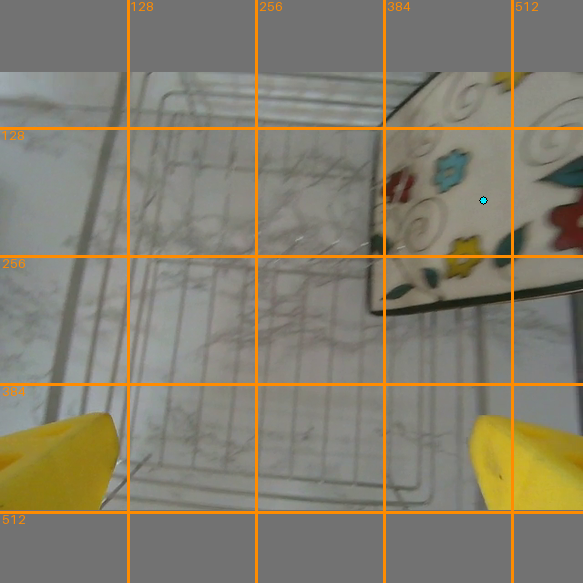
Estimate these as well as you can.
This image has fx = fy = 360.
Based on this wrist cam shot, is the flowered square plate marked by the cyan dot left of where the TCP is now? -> no
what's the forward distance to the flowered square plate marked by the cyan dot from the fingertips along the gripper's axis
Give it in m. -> 0.194m
